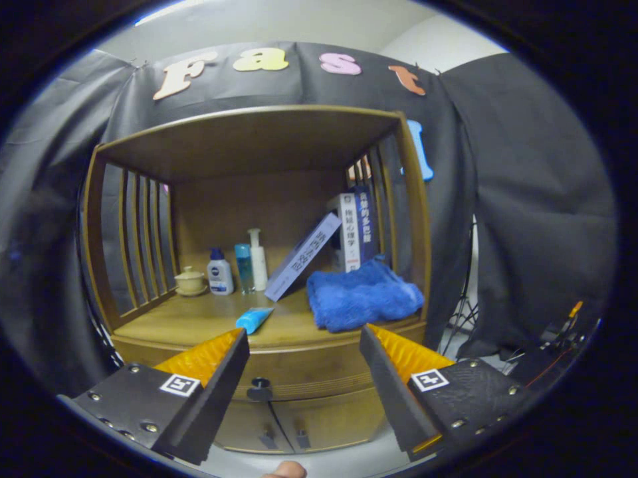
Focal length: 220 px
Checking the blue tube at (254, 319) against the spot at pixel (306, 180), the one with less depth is the blue tube at (254, 319).
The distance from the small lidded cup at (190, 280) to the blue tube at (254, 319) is 11.4 inches.
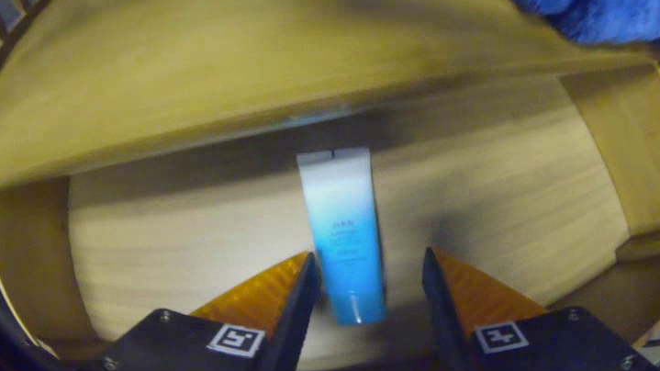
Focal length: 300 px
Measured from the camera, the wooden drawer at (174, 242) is 7.6 inches away.
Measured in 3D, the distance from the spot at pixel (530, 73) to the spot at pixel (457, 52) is 1.4 inches.
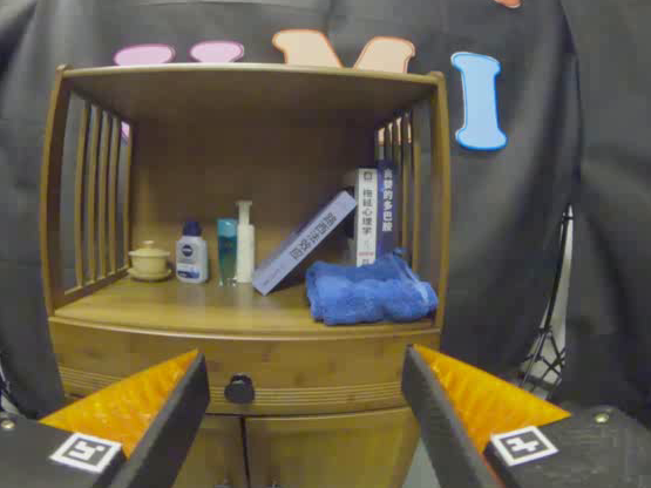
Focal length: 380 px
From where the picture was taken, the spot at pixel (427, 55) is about 34.8 inches away.
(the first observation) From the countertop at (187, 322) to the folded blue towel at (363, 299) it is 12.7 inches.
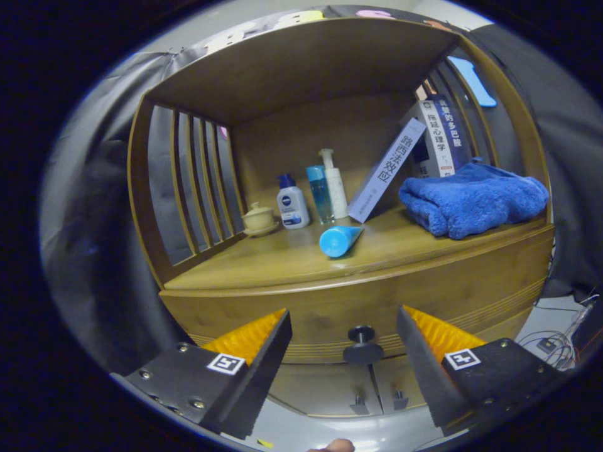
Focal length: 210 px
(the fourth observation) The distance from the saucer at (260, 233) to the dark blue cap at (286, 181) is 5.8 inches.
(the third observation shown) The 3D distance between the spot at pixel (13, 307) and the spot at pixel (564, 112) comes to 66.6 inches.
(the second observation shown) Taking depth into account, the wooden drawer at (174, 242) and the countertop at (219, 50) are 6.2 inches apart.
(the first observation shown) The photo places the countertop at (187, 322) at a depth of 12.9 inches.
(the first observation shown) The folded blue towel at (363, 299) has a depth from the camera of 11.7 inches.
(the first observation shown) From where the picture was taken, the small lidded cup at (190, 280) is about 18.8 inches away.
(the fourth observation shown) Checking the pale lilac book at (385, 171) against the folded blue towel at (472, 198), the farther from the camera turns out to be the pale lilac book.
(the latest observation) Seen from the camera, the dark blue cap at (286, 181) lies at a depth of 17.8 inches.
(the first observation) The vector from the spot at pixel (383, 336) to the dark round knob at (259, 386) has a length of 9.5 inches.
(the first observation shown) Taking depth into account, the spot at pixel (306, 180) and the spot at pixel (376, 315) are 19.6 inches apart.
